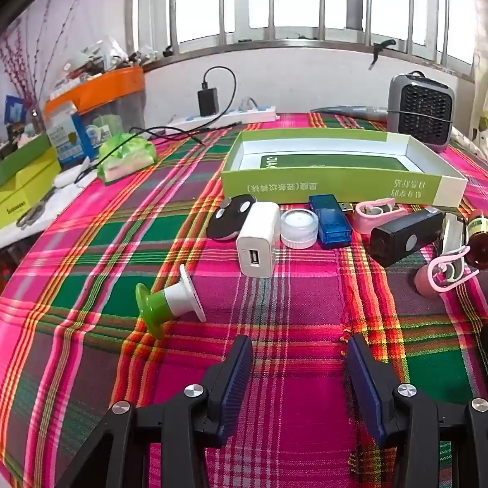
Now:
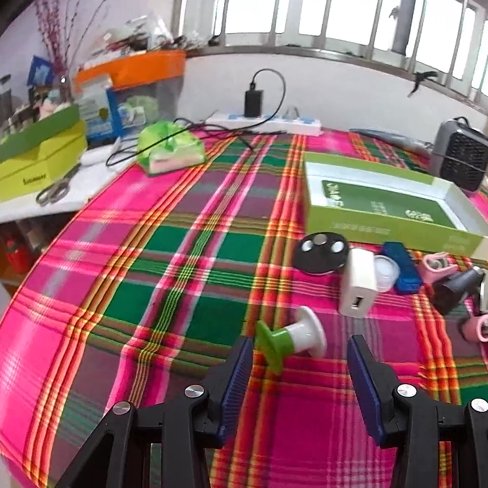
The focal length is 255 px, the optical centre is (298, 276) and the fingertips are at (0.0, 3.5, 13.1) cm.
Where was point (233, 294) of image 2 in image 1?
[146, 270]
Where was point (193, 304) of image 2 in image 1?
[112, 284]
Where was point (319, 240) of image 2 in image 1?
[226, 203]
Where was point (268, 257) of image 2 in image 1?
[186, 232]
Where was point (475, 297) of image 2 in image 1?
[436, 244]
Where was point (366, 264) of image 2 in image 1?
[265, 214]
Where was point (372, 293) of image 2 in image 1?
[265, 242]
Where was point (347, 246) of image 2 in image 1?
[252, 203]
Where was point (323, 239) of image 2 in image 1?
[229, 201]
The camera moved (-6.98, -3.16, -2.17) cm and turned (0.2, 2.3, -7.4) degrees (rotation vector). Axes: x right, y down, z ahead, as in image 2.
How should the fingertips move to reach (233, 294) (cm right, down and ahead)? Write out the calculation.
Same point in image 1: (146, 270)
Lens distortion: too large to triangulate
Depth ≈ 18.1 cm
Right of the camera = (x - centre x) · depth / focal length = (233 - 298) · 18.1 / 255 = -4.6 cm
Down from the camera = (y - centre y) · depth / focal length = (294 - 276) · 18.1 / 255 = 1.3 cm
From the fingertips = (right, down, depth) - fingertips = (-4.6, 1.3, 18.1) - (0.0, 3.5, 13.1) = (-4.6, -2.2, 5.0) cm
Between the fingers? no
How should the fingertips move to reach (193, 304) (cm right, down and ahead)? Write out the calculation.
Same point in image 1: (112, 284)
Lens distortion: too large to triangulate
Depth ≈ 17.1 cm
Right of the camera ≈ -7.5 cm
Down from the camera ≈ 2.0 cm
From the fingertips = (right, down, depth) - fingertips = (-7.5, 2.0, 17.1) - (0.0, 3.5, 13.1) = (-7.5, -1.5, 4.0) cm
Between the fingers? no
